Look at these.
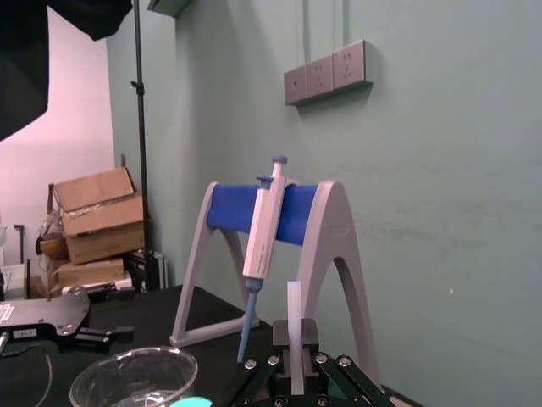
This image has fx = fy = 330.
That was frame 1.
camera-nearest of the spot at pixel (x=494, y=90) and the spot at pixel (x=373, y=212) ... the spot at pixel (x=494, y=90)
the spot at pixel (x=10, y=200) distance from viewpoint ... 223.3 centimetres
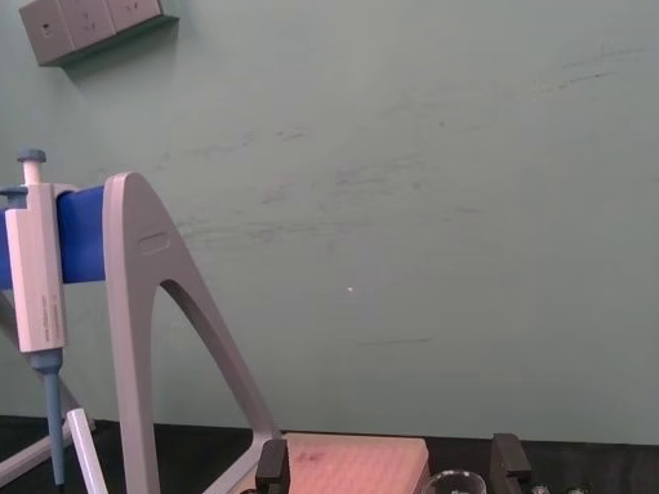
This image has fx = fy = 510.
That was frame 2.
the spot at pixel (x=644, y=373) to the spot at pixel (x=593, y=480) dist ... 34.0 centimetres
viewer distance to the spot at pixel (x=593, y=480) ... 33.7 centimetres
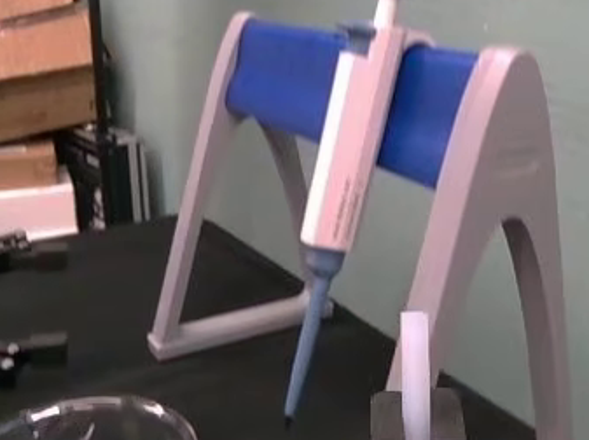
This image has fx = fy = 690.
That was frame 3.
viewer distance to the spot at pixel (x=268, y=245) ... 140.4 centimetres
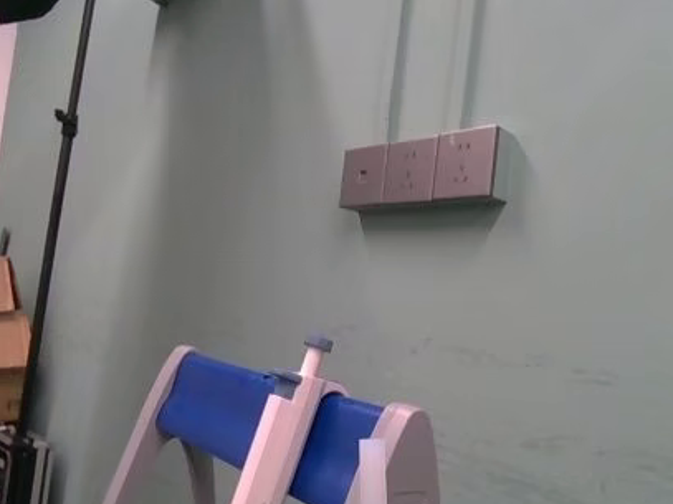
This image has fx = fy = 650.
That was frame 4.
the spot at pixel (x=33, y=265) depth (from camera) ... 209.7 centimetres
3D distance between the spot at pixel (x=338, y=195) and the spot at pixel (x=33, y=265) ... 145.5 centimetres
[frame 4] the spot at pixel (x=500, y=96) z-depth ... 83.6 centimetres
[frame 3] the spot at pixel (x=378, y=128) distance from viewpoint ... 35.6 centimetres
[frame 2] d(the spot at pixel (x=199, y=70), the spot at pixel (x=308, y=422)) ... 58.6 centimetres
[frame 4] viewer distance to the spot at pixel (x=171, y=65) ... 155.5 centimetres
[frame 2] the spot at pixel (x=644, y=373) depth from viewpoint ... 60.5 centimetres
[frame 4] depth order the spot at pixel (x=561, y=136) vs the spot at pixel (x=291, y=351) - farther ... the spot at pixel (x=291, y=351)
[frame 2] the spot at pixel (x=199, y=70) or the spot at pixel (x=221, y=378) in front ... the spot at pixel (x=199, y=70)
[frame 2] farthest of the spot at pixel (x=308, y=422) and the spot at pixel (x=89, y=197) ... the spot at pixel (x=308, y=422)
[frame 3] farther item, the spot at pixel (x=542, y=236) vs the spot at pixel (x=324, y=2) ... the spot at pixel (x=324, y=2)
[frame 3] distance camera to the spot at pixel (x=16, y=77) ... 177.7 centimetres
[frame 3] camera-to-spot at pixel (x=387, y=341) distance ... 60.0 centimetres
